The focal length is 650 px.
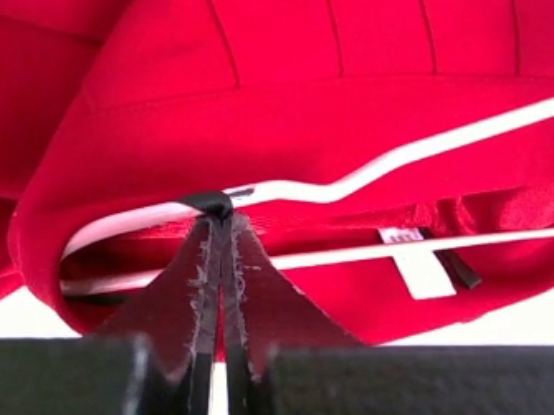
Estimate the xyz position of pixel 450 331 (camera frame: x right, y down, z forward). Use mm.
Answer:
(85, 60, 334)

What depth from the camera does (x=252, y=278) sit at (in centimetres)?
10.3

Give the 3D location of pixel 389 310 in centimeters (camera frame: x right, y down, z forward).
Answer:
(4.4, 4.0, 27.1)

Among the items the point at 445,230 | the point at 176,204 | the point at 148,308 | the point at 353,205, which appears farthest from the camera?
the point at 445,230

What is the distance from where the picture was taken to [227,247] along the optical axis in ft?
0.395

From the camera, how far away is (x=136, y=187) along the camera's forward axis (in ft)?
0.604

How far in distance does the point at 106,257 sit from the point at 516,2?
0.176 metres

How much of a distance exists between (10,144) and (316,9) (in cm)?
11.1

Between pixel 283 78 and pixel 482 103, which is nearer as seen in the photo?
pixel 283 78

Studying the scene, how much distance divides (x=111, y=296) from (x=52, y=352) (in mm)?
155

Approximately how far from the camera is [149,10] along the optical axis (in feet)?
0.617

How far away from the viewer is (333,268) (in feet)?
0.859

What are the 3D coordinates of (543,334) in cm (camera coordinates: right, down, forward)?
(14.2, 6.7, 36.8)

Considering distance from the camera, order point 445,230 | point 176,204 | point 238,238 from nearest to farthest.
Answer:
point 238,238 → point 176,204 → point 445,230

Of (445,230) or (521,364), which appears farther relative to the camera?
(445,230)

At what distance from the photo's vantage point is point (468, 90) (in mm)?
238

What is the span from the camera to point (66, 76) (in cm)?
21.6

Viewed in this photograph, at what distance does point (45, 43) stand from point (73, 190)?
64 millimetres

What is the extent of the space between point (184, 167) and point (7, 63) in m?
0.075

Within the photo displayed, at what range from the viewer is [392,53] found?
227 millimetres

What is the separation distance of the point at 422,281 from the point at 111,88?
159 mm

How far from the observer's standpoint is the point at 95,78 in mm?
182

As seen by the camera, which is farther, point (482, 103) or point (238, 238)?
point (482, 103)
